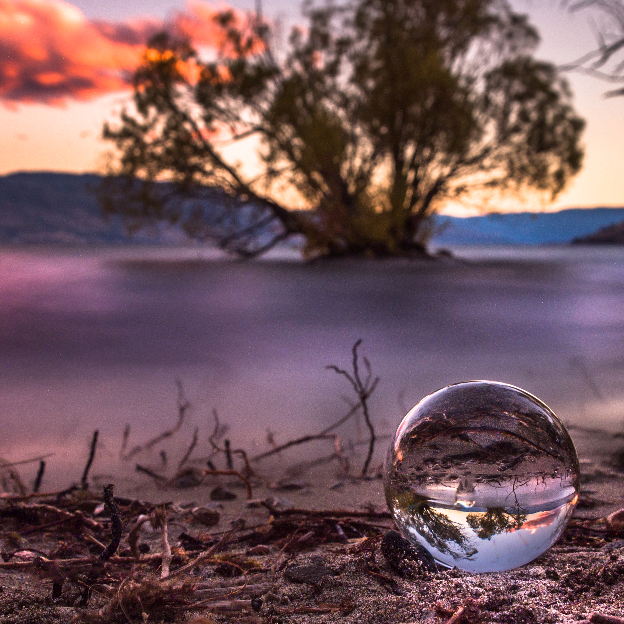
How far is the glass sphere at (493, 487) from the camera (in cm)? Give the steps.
Edges: (383, 476), (579, 476)
Real span ≈ 7.8 cm
Span in pixels = 579 − 383 = 196 px
Focal length ≈ 720 px
Depth = focal length × real span ÷ span in pixels = 720 × 7.8 ÷ 196 = 28.7 cm
